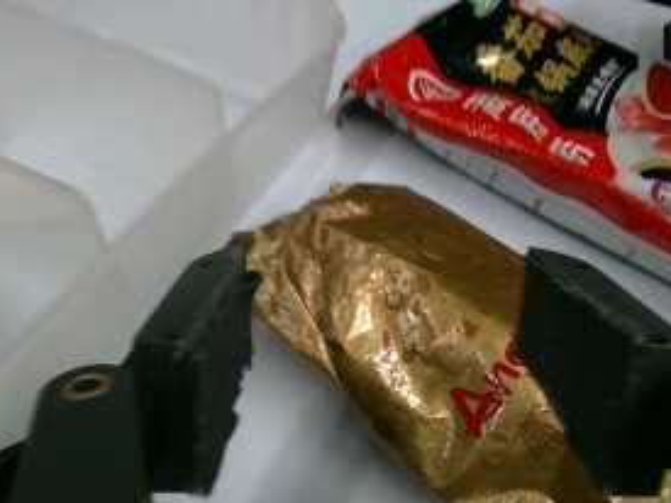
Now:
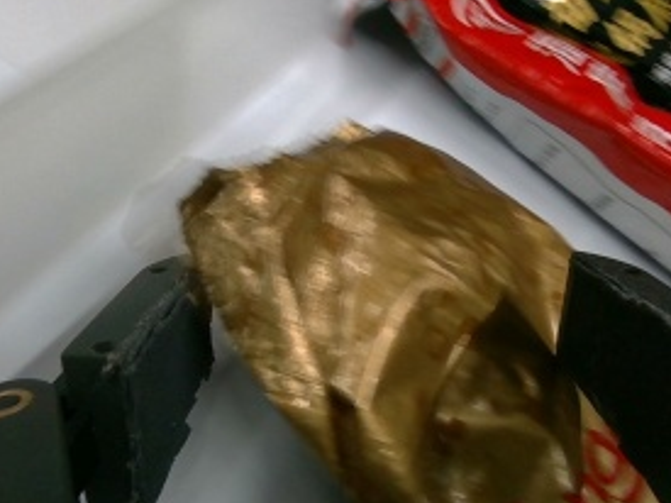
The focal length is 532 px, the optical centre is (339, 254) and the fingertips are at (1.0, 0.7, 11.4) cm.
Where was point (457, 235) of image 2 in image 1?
[399, 238]
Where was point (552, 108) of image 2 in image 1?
[485, 147]
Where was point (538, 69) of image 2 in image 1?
[470, 122]
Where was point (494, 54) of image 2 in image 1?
[437, 119]
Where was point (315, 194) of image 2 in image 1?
[304, 236]
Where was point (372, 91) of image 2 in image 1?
[361, 155]
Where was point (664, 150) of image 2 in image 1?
[571, 162]
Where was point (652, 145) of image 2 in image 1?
[560, 161]
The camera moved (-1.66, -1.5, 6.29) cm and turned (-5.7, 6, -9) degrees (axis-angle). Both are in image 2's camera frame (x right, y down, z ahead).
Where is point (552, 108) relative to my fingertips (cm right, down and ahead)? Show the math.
Same point in image 1: (485, 147)
Lens distortion: small
With the camera's turn undone = (485, 147) rotated by (5.7, -6, 9) degrees = (448, 114)
Parallax in x = 448 - 552 = -104 px
Pixels from centre = 448 - 339 = 109 px
Depth = (focal length × move right - pixels from centre × move ahead) / parallax = (532 × (-1.66) - 109 × 6.29) / (-104) = (-883.12 - 685.61) / (-104) = -1568.73 / (-104) = 15.1 cm
Right of the camera = (x - centre x) × depth / focal length = (552 - 339) × 15.1 / 532 = 6.0 cm
Down from the camera = (y - centre y) × depth / focal length = (108 - 254) × 15.1 / 532 = -4.1 cm
From the fingertips = (right, down, depth) - fingertips = (6.0, -4.1, 15.1) - (1.0, 0.7, 11.4) = (5.0, -4.8, 3.7) cm
Between the fingers? no
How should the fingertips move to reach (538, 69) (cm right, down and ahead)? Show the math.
Same point in image 1: (470, 122)
Lens distortion: small
With the camera's turn undone = (470, 122) rotated by (5.7, -6, 9) degrees = (438, 86)
Parallax in x = 438 - 538 = -100 px
Pixels from centre = 438 - 339 = 99 px
Depth = (focal length × move right - pixels from centre × move ahead) / parallax = (532 × (-1.66) - 99 × 6.29) / (-100) = (-883.12 - 622.71) / (-100) = -1505.83 / (-100) = 15.1 cm
Right of the camera = (x - centre x) × depth / focal length = (538 - 339) × 15.1 / 532 = 5.6 cm
Down from the camera = (y - centre y) × depth / focal length = (69 - 254) × 15.1 / 532 = -5.3 cm
From the fingertips = (right, down, depth) - fingertips = (5.6, -5.3, 15.1) - (1.0, 0.7, 11.4) = (4.6, -6.0, 3.7) cm
Between the fingers? no
